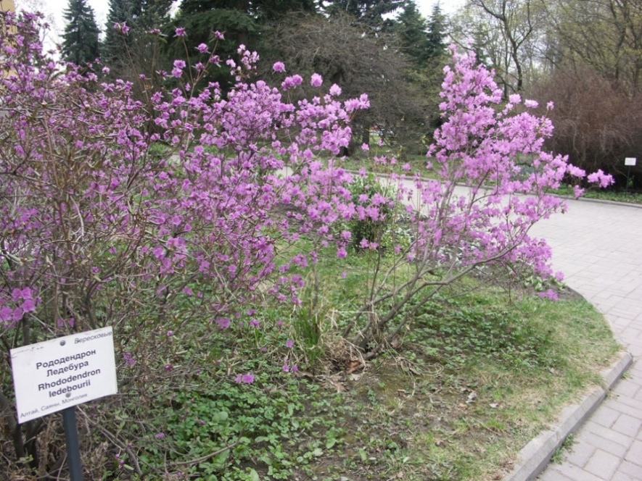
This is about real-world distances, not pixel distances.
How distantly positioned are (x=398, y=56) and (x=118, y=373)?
2001 centimetres

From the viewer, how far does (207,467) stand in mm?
2545

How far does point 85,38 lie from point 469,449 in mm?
14956

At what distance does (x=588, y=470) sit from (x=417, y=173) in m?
2.84

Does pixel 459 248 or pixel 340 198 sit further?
pixel 459 248

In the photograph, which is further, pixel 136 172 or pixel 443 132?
pixel 443 132

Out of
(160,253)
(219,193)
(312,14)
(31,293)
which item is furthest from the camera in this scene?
(312,14)

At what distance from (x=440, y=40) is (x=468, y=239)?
29.6 meters

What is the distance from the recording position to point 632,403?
12.4 ft

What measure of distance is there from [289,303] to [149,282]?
5.52ft

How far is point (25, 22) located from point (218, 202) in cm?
201

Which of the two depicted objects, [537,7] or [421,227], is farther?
[537,7]

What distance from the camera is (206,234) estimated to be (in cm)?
291

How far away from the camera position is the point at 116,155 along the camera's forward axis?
131 inches

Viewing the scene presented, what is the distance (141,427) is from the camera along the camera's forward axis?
2678 millimetres

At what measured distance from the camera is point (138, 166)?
9.90 ft

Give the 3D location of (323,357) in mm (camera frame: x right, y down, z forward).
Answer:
(22, 906, 3750)

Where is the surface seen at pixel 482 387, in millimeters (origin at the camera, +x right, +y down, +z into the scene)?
(1216, 1115, 3664)

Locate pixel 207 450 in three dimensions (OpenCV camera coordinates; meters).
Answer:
(-0.62, 1.15, 2.66)

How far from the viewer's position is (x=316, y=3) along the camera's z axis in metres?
21.1

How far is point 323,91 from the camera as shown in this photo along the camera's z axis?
58.4ft

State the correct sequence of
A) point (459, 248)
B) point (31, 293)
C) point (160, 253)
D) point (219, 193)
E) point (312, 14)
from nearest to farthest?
point (31, 293)
point (160, 253)
point (219, 193)
point (459, 248)
point (312, 14)

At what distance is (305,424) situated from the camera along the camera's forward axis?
3.04m
